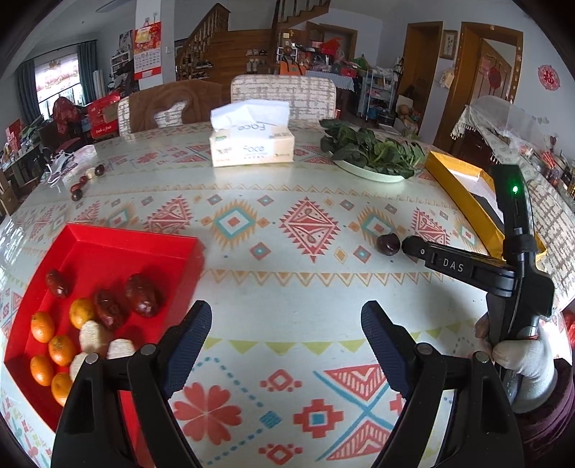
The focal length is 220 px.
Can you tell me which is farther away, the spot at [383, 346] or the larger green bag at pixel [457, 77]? The camera can't see the larger green bag from here.
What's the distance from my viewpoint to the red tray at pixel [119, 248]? About 21.5cm.
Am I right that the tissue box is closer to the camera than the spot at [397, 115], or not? Yes
